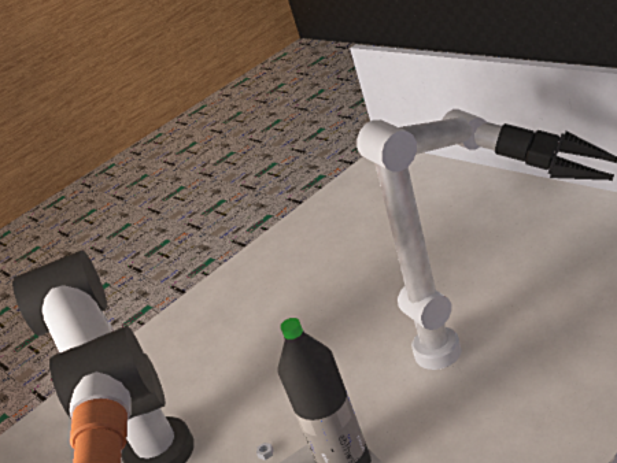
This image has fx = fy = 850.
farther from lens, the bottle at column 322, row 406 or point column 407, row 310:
Point column 407, row 310.
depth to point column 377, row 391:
151 centimetres.
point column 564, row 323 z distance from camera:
152 centimetres.
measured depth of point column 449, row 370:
150 centimetres.
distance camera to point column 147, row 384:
112 centimetres.
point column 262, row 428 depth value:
152 centimetres.
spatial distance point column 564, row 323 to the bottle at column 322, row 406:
52 centimetres.
